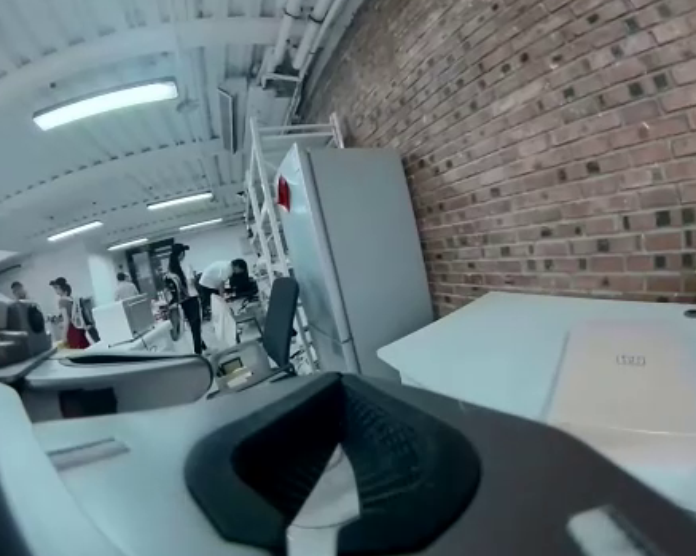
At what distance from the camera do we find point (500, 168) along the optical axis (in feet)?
2.457

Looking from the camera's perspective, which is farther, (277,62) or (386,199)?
(277,62)

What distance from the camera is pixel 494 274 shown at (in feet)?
3.003

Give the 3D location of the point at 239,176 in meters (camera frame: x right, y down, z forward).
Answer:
(-1.919, -1.785, 3.782)

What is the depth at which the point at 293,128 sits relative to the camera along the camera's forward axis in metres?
1.417

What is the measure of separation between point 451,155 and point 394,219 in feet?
1.267

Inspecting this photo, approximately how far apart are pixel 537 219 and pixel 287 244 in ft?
3.875

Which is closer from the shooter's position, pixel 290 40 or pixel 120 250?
pixel 290 40

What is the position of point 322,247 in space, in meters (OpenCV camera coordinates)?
(-0.101, -0.120, 0.940)

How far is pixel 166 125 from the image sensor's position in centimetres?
213.5

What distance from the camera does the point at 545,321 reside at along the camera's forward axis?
588mm

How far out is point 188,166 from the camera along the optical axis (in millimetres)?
3204

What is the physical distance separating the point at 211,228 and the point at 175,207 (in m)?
0.828

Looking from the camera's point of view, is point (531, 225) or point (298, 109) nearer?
point (531, 225)

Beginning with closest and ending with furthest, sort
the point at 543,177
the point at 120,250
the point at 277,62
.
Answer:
1. the point at 543,177
2. the point at 277,62
3. the point at 120,250

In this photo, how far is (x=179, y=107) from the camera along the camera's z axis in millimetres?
1437

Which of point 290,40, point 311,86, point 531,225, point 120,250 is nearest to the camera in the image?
point 531,225

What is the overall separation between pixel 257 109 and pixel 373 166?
177.3cm

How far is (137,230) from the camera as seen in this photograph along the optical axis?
3.472m

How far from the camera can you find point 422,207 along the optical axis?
3.855 feet

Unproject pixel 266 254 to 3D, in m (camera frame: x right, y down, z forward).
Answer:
(-0.759, -0.218, 2.162)

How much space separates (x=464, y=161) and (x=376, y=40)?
93.5 centimetres

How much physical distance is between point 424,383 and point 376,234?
0.689 meters
